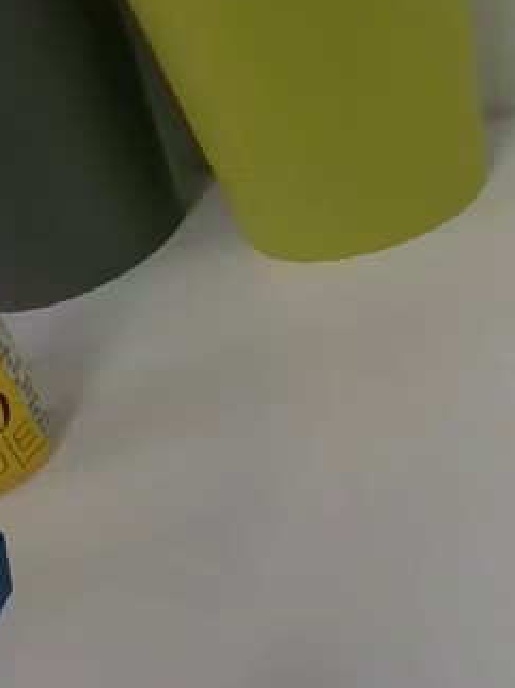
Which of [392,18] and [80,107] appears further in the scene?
[80,107]

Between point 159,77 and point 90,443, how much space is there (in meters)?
0.29

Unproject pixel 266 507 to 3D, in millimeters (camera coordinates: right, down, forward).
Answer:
(4, 62, 323)

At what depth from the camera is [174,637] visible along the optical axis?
0.29 metres

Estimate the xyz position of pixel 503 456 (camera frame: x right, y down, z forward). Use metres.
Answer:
(0.090, 0.041, 0.304)

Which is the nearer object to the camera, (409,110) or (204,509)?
(204,509)

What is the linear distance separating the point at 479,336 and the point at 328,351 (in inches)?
2.83

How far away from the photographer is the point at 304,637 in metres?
0.27

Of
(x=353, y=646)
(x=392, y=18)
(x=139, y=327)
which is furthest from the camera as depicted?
(x=139, y=327)

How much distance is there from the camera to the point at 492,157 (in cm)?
51.7

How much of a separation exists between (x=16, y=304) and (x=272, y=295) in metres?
0.18

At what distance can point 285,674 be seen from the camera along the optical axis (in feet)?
0.85

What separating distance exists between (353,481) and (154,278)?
0.810 feet

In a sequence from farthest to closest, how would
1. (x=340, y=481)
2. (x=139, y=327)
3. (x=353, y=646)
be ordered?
1. (x=139, y=327)
2. (x=340, y=481)
3. (x=353, y=646)

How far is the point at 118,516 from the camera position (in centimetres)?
34.8

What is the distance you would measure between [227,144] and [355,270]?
3.82 inches

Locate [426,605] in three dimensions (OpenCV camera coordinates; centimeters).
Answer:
(5.3, 8.2, 26.3)

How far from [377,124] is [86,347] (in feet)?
0.66

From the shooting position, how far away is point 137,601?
305 millimetres

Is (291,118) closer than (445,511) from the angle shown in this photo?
No

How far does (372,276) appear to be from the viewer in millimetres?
440

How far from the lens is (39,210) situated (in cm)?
50.5

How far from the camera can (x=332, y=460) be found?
13.09 inches
